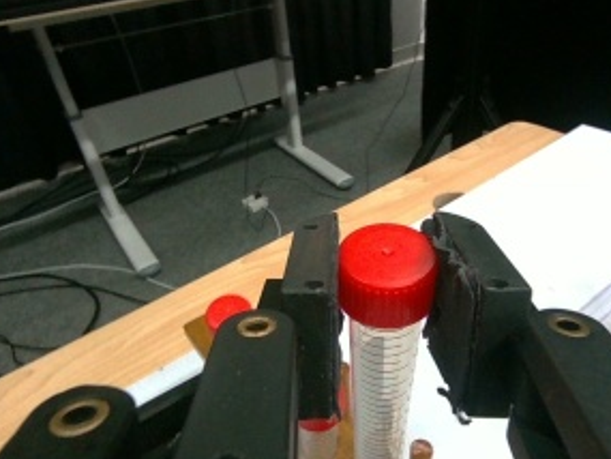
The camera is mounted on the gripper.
Q: Which one is less deep in the scene, the red-capped tube @ <382, 344> or the spot at <592, 71>?
A: red-capped tube @ <382, 344>
Q: In this picture, how far from the camera is the spot at <569, 337>, in centimetres? Round it.
A: 6
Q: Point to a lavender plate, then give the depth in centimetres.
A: not found
